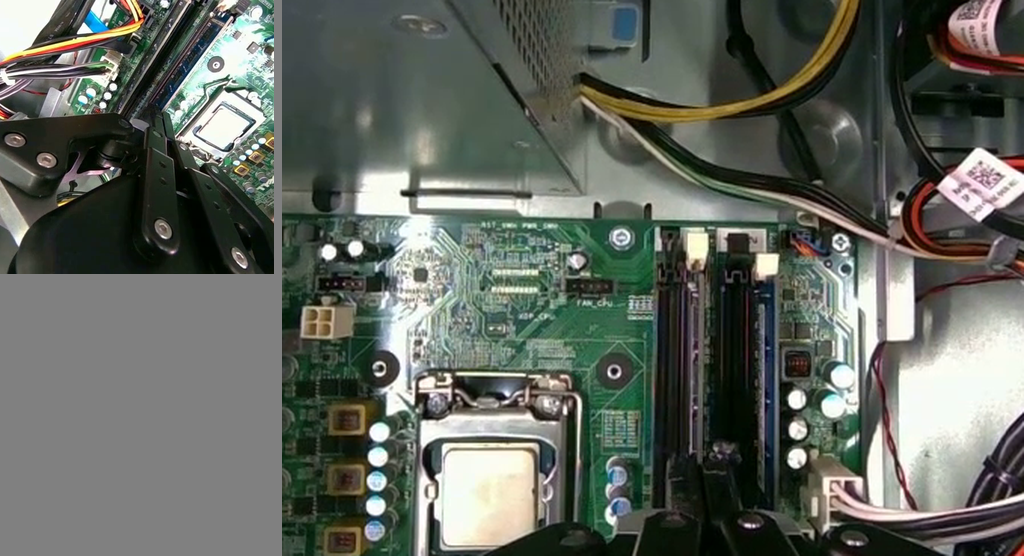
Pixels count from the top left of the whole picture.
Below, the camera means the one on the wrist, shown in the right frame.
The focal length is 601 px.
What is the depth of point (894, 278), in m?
0.206
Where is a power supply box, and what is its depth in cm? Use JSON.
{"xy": [368, 38], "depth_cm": 7.4}
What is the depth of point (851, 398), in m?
0.191
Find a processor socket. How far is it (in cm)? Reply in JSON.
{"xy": [485, 495], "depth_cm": 18.4}
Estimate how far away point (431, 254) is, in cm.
19.5
